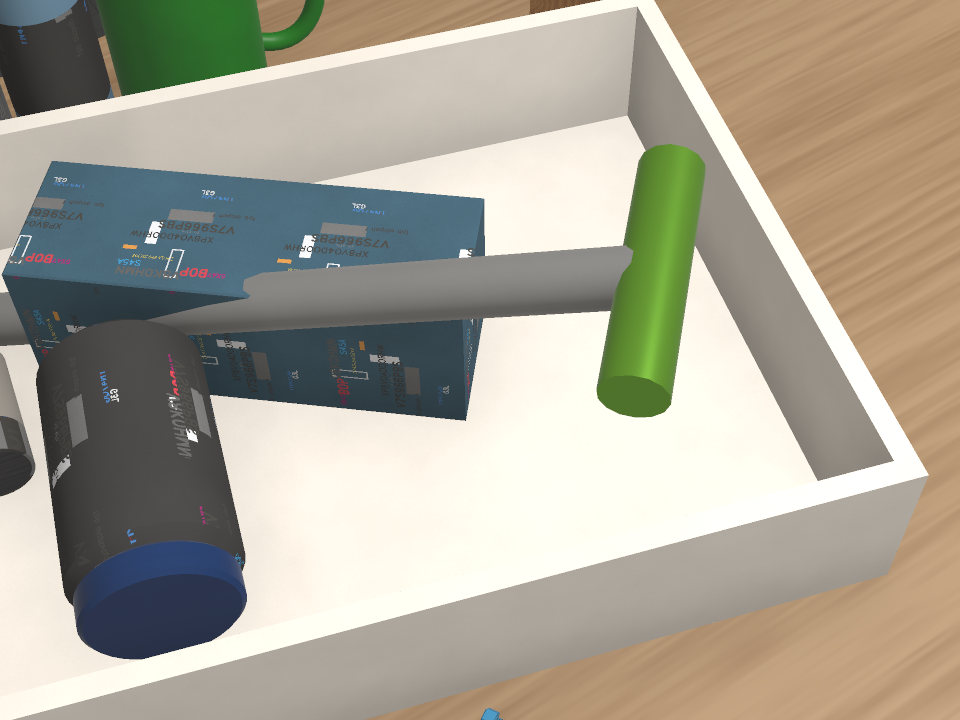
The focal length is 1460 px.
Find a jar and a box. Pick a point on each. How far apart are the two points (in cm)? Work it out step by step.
Jar: pixel (139, 490), depth ≈ 55.0 cm
Box: pixel (229, 238), depth ≈ 62.4 cm
Gap in the image plane ≈ 10.3 cm
Depth gap = 62.4 − 55.0 = 7.4 cm
Total distance = √(gap in the image plane² + depth gap²) = √(10.3² + 7.4²) = 12.7 cm
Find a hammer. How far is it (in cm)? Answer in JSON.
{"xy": [506, 289], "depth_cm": 55.9}
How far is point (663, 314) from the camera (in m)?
0.524
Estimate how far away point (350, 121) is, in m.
0.722
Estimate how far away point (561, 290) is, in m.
0.551
